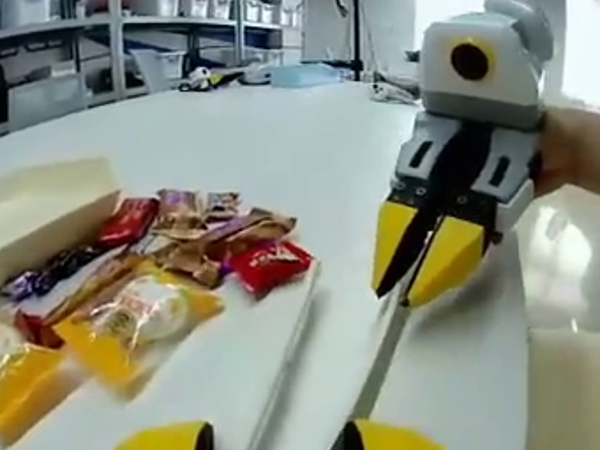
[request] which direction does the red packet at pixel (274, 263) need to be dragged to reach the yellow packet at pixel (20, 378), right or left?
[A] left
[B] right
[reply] [A] left
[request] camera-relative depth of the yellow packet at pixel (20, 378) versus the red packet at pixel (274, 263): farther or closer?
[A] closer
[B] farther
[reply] [A] closer
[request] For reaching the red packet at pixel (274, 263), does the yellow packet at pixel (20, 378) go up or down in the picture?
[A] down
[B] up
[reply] [B] up
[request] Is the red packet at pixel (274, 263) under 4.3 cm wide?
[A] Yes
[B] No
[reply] [A] Yes
